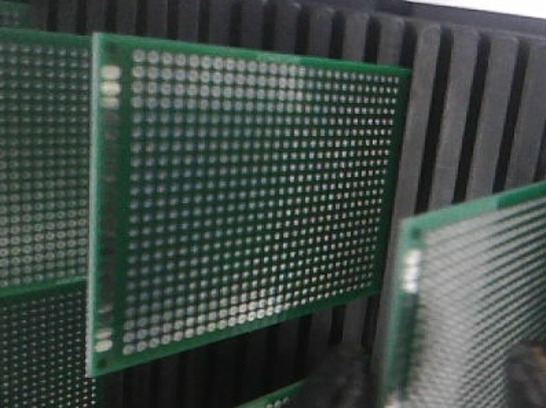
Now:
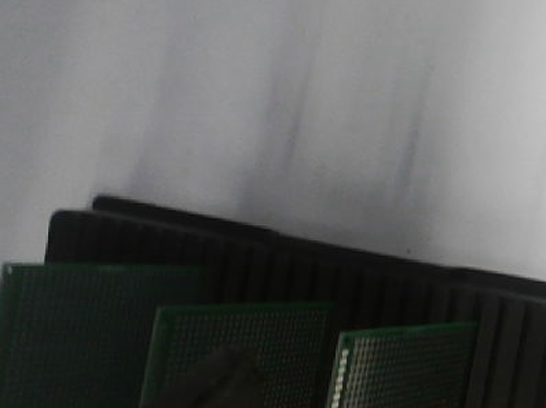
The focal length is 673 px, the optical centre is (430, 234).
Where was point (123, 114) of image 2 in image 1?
out of view
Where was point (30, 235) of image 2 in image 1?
out of view
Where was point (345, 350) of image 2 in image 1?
[105, 62]
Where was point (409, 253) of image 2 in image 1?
out of view
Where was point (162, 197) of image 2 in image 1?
out of view
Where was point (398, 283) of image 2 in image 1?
[290, 11]
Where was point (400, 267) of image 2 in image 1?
out of view
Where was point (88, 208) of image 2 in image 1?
out of view
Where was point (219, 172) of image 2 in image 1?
out of view
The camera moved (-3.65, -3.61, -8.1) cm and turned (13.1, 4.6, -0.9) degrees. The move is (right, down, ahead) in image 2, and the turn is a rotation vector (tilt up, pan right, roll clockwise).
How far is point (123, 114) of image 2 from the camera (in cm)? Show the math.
In image 1: out of view, so can't triangulate
Estimated depth ≈ 32.6 cm
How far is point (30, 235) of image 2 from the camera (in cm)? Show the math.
In image 1: out of view, so can't triangulate
Estimated depth ≈ 32.7 cm
